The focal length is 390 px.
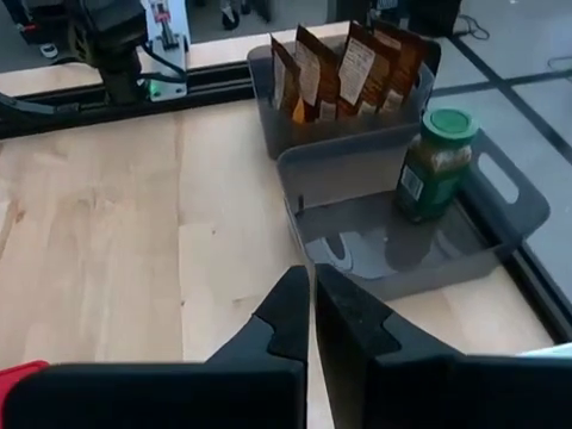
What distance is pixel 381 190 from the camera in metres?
0.434

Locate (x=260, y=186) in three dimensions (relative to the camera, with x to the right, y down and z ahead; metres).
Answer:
(-0.030, -0.032, 0.444)

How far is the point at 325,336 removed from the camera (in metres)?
0.085

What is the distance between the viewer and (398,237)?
39.3 cm

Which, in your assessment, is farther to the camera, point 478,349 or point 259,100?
point 259,100

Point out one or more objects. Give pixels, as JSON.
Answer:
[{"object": "flat brown paper spice packets", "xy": [344, 69]}]

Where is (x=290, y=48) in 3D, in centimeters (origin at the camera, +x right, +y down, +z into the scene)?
(0.5, -20.2, 47.0)

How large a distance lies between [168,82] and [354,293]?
53.0 cm

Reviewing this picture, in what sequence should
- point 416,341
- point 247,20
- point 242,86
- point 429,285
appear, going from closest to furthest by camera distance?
point 416,341, point 429,285, point 242,86, point 247,20

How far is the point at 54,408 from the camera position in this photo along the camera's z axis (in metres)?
0.035

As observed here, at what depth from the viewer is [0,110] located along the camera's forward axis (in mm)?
484

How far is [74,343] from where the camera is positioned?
329 mm

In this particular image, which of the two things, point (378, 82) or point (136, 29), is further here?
point (136, 29)

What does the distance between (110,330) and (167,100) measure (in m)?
0.327

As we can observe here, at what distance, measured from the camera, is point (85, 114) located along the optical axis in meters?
0.520

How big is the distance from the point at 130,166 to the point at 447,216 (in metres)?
0.373

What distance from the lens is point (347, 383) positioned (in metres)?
0.068

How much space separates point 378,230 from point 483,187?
105mm
